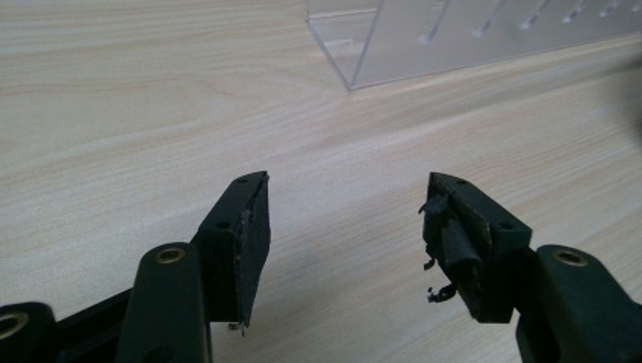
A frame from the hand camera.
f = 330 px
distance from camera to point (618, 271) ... 0.153 metres
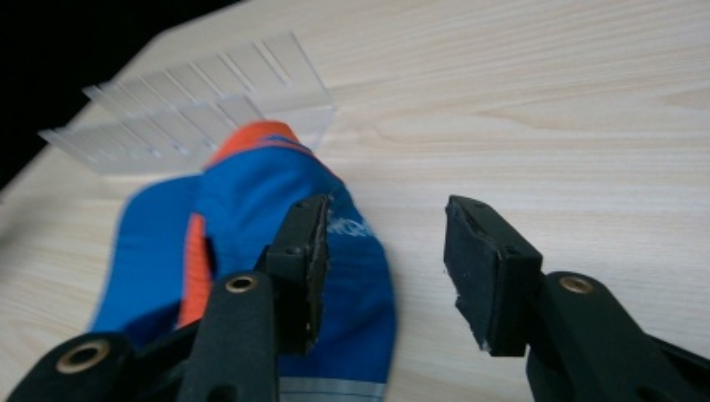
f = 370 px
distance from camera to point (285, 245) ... 0.076 metres
